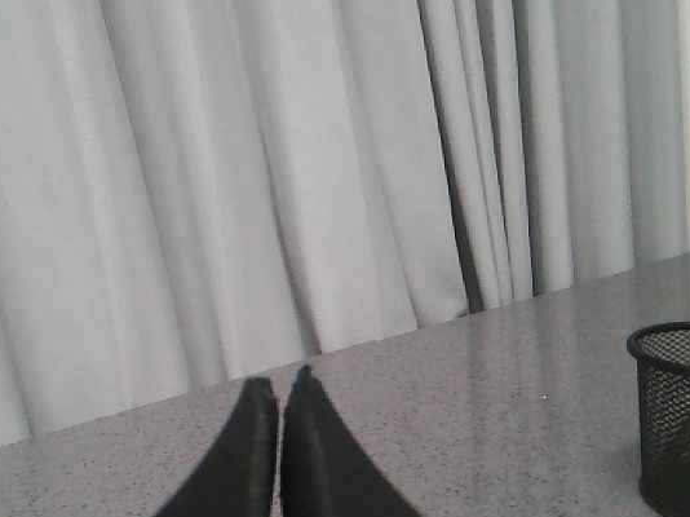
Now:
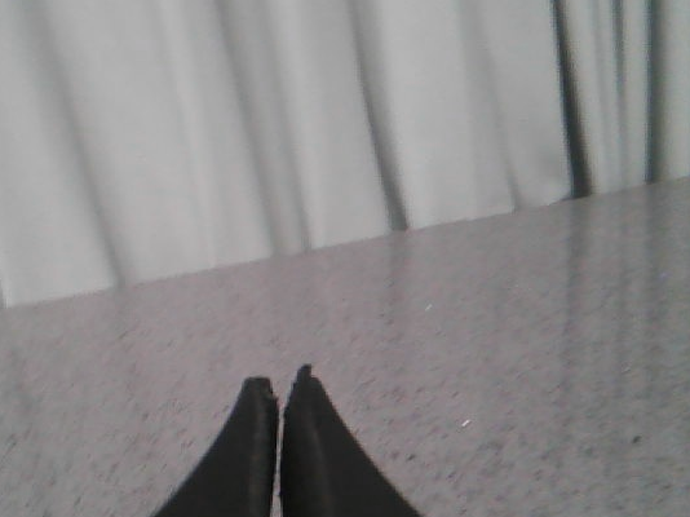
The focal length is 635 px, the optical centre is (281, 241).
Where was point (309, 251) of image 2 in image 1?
[227, 381]
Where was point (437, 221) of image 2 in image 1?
[349, 344]
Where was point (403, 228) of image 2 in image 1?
[317, 353]
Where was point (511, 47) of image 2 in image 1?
[400, 181]
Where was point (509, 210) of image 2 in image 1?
[413, 328]
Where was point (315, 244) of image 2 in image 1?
[233, 377]
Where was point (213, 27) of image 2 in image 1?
[125, 181]
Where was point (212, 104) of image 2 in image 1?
[126, 251]
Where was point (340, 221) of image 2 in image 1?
[256, 352]
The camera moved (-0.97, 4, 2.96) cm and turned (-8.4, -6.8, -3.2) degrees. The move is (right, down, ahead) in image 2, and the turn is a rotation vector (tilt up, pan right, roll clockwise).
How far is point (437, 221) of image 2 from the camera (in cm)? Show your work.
Match in image 1: (349, 344)
Lens distortion: small
With the camera's turn undone = (349, 344) rotated by (8.4, 6.8, 3.2) degrees = (422, 257)
Shift in y = 257 − 221 = 36 px
Pixels from centre = 257 − 241 = 16 px
Depth = (focal length × move down − pixels from centre × move ahead) ÷ shift = (635 × 4 − 16 × 2.96) ÷ 36 = (2540 − 47.36) ÷ 36 = 2492.64 ÷ 36 = 69.2 cm
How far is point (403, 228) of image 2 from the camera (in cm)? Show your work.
Match in image 1: (317, 353)
Lens distortion: small
With the camera's turn undone = (317, 353) rotated by (8.4, 6.8, 3.2) degrees = (389, 263)
Shift in y = 263 − 228 = 35 px
Pixels from centre = 263 − 241 = 22 px
Depth = (focal length × move down − pixels from centre × move ahead) ÷ shift = (635 × 4 − 22 × 2.96) ÷ 35 = (2540 − 65.12) ÷ 35 = 2474.88 ÷ 35 = 70.7 cm
